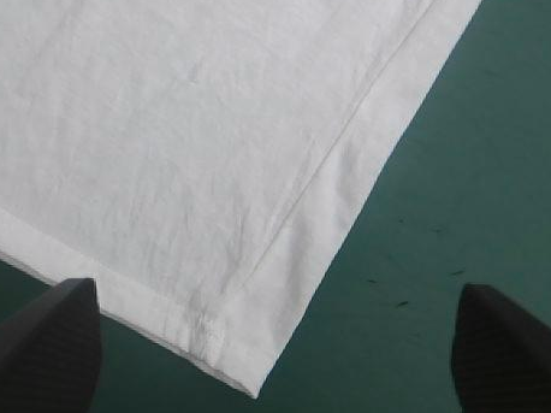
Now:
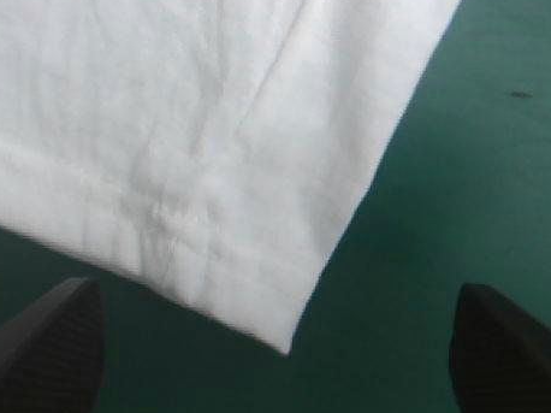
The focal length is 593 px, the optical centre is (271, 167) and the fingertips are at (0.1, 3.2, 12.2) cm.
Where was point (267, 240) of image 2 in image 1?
[251, 340]
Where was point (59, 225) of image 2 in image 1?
[153, 324]
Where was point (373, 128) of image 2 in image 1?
[305, 289]
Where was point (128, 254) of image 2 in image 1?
[183, 341]
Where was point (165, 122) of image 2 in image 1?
[209, 277]
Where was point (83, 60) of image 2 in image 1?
[176, 246]
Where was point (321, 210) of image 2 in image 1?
[279, 328]
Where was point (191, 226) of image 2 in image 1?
[217, 328]
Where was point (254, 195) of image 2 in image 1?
[247, 317]
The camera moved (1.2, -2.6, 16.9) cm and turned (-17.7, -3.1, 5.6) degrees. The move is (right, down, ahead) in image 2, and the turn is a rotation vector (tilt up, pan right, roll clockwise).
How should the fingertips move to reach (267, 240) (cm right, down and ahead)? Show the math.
In image 1: (251, 340)
Lens distortion: small
With the camera's turn undone = (251, 340) rotated by (17.7, 3.1, -5.6) degrees = (291, 152)
Disparity in y = 152 − 240 = -88 px
Pixels from centre = 152 − 167 = -15 px
Depth = (focal length × move down − pixels from centre × move ahead) ÷ disparity = (593 × (-2.6) − (-15) × 16.9) ÷ (-88) = (-1541.8 − (-253.5)) ÷ (-88) = -1288.3 ÷ (-88) = 14.6 cm
Right of the camera = (x − centre x) × depth ÷ focal length = (267 − 271) × 14.6 ÷ 593 = -0.1 cm
Down from the camera = (y − centre y) × depth ÷ focal length = (240 − 167) × 14.6 ÷ 593 = 1.8 cm
Offset = (right, down, depth) − fingertips = (-0.1, 1.8, 14.6) − (0.1, 3.2, 12.2) = (-0.2, -1.4, 2.4) cm
Between the fingers? no
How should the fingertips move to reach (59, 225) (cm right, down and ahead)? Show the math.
In image 1: (153, 324)
Lens distortion: small
With the camera's turn undone = (153, 324) rotated by (17.7, 3.1, -5.6) degrees = (196, 146)
Disparity in x = 196 − 59 = 137 px
Pixels from centre = 196 − 271 = -75 px
Depth = (focal length × move right − pixels from centre × move ahead) ÷ disparity = (593 × 1.2 − (-75) × 16.9) ÷ 137 = (711.6 − (-1267.5)) ÷ 137 = 1979.1 ÷ 137 = 14.4 cm
Right of the camera = (x − centre x) × depth ÷ focal length = (59 − 271) × 14.4 ÷ 593 = -5.1 cm
Down from the camera = (y − centre y) × depth ÷ focal length = (225 − 167) × 14.4 ÷ 593 = 1.4 cm
Offset = (right, down, depth) − fingertips = (-5.1, 1.4, 14.4) − (0.1, 3.2, 12.2) = (-5.2, -1.8, 2.2) cm
Between the fingers? no
